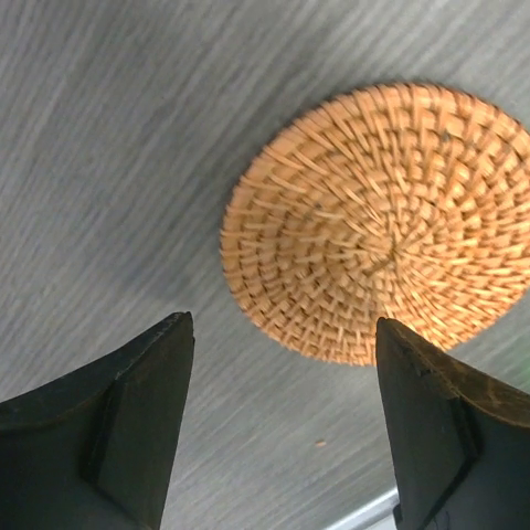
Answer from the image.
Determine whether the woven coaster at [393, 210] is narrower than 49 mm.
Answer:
No.
